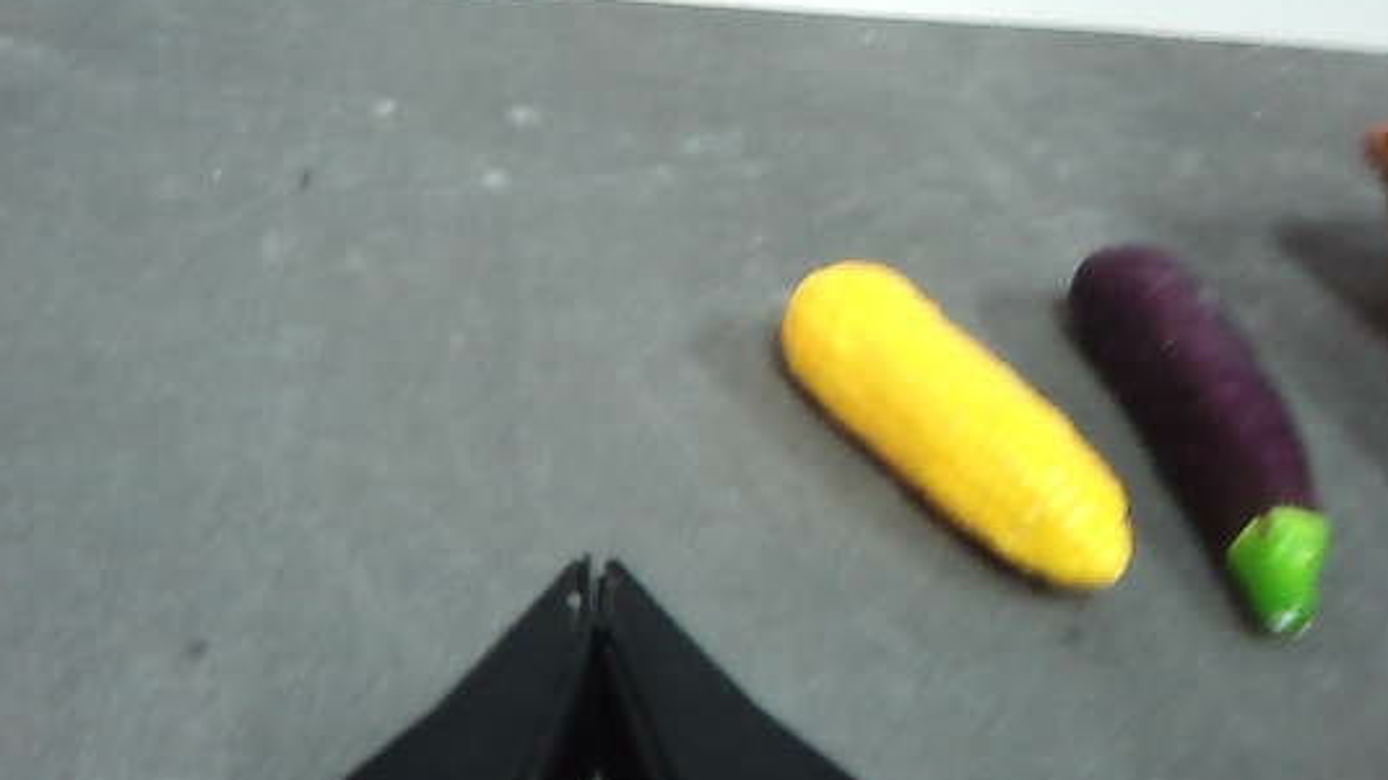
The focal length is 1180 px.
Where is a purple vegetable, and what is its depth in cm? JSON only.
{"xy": [1155, 328], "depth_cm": 38.9}
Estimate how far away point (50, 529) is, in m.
0.296
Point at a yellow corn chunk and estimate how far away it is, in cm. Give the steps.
Pixel: (900, 375)
Edge pixels: (800, 285), (1124, 570)
Size in pixels = √((1124 - 800)² + (570 - 285)²) = 432 px
Real size ≈ 13.1 cm
Depth = focal length · real size / size in pixels = 1180 · 13.1 / 432 = 35.8 cm
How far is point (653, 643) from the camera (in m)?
0.109
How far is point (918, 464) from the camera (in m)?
0.334
